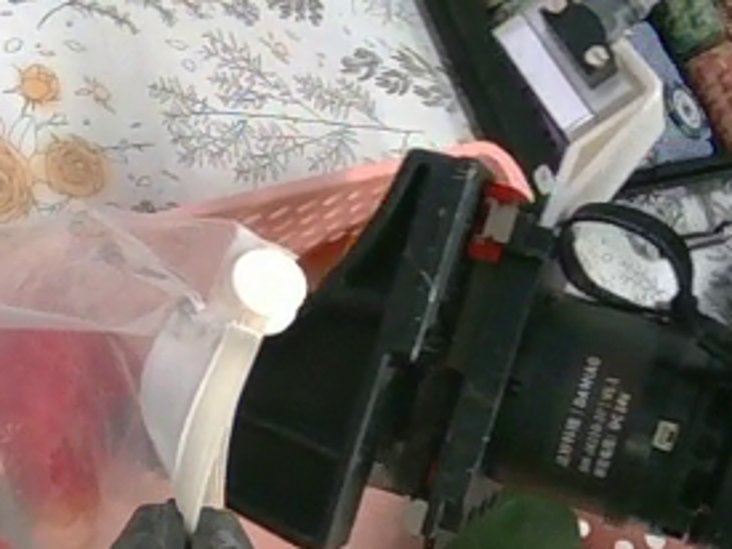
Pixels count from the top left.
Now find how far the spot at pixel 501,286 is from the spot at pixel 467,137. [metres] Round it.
0.36 metres.
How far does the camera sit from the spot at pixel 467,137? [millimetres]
653 millimetres.
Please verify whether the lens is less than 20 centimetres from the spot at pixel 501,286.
Nope.
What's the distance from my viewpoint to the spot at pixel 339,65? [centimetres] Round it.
61 centimetres.
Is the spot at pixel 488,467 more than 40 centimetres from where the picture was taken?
Nope.
